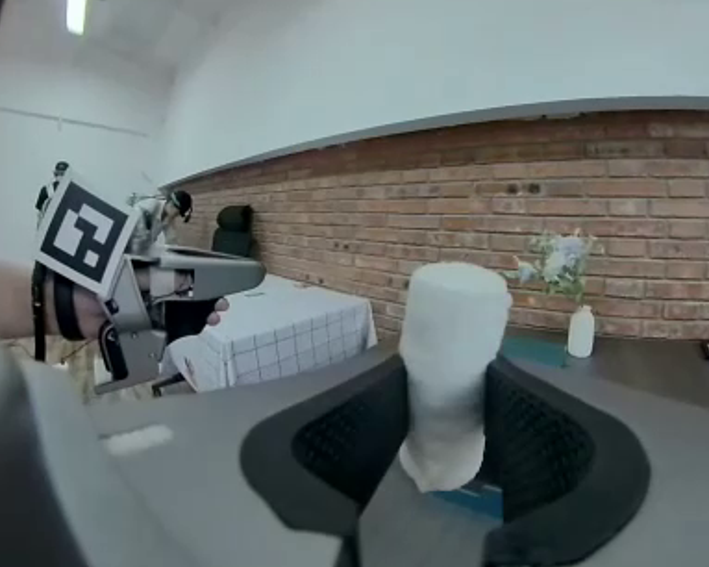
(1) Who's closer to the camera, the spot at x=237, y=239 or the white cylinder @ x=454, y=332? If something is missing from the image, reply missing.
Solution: The white cylinder @ x=454, y=332
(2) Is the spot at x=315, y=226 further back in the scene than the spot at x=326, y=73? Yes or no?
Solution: Yes
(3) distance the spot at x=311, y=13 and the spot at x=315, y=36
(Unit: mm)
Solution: Approx. 200 mm
